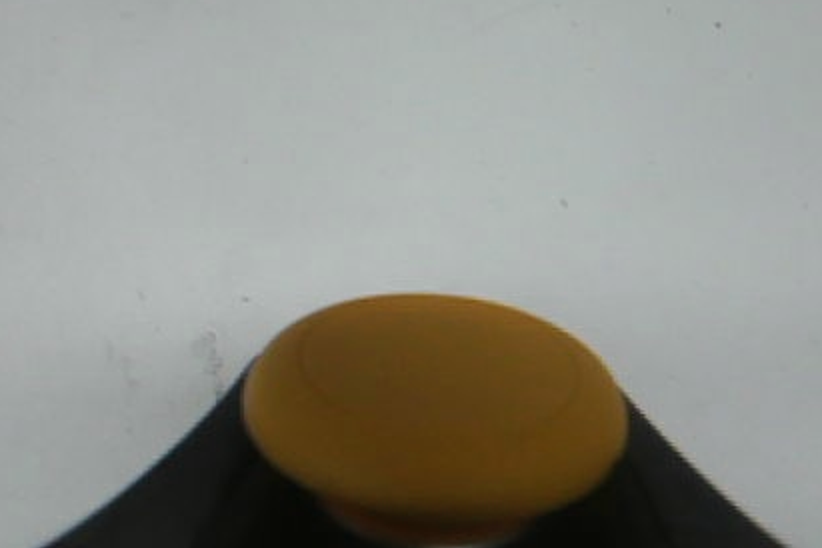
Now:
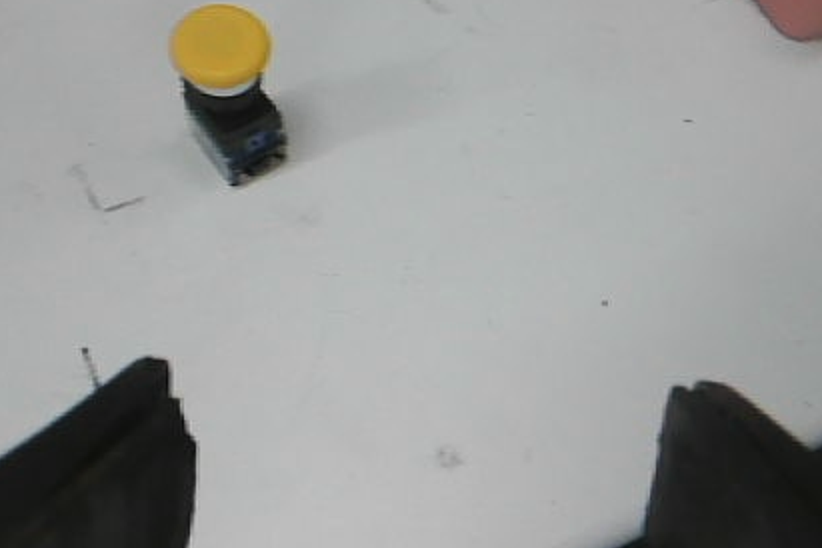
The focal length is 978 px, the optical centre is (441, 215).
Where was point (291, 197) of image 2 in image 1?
hidden
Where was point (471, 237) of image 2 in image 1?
out of view
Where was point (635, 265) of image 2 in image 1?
out of view
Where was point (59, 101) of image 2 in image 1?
[206, 188]
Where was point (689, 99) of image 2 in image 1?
out of view
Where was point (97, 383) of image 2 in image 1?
out of view
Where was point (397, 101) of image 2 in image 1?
[787, 351]
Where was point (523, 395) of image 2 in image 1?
out of view
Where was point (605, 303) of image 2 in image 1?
out of view
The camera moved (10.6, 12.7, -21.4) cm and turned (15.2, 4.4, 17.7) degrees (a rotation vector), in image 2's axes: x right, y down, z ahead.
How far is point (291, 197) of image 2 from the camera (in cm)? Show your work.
Same point in image 1: hidden, so can't triangulate
Depth by eye ≈ 42.6 cm
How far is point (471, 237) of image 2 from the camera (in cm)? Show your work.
Same point in image 1: out of view, so can't triangulate
Depth by eye ≈ 42.4 cm
